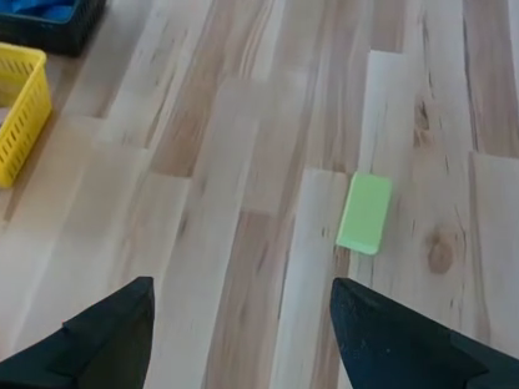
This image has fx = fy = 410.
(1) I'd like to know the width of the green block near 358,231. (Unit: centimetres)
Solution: 3.0cm
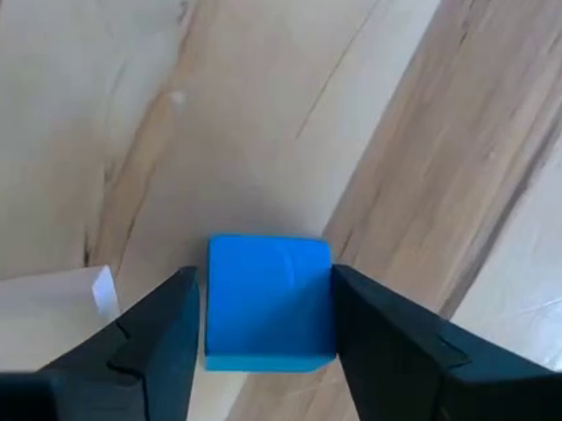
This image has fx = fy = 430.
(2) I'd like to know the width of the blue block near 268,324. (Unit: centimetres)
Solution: 2.9cm
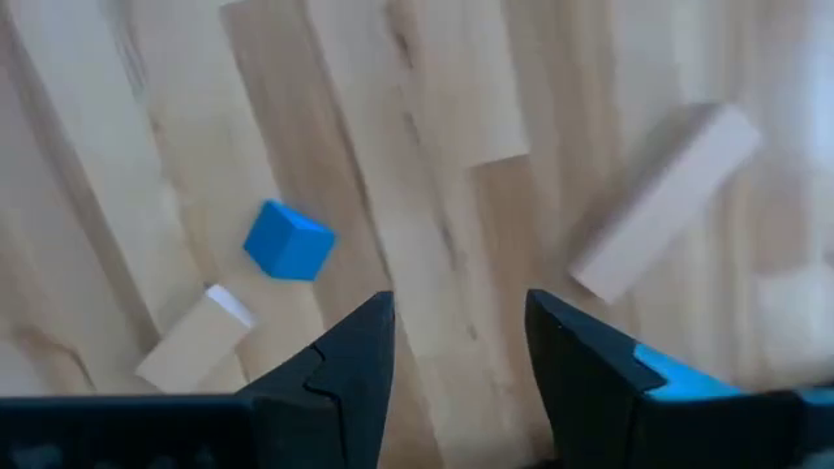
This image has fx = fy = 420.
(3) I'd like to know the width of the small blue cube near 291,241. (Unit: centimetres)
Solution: 4.0cm
